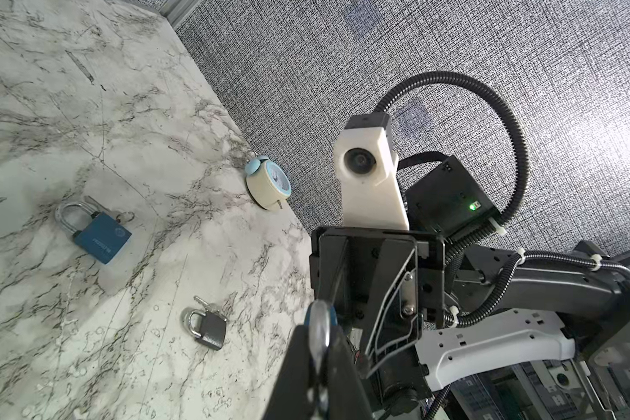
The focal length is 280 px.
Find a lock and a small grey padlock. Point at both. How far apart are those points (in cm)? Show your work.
Lock: pixel (104, 235), depth ≈ 26.7 cm
Small grey padlock: pixel (211, 334), depth ≈ 31.4 cm
Difference across the image ≈ 13.9 cm
Depth difference = 31.4 − 26.7 = 4.7 cm
Distance = √(difference across the image² + depth difference²) = √(13.9² + 4.7²) = 14.7 cm
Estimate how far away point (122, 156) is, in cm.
34.4
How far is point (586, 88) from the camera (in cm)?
57.1
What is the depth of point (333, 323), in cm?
9.0
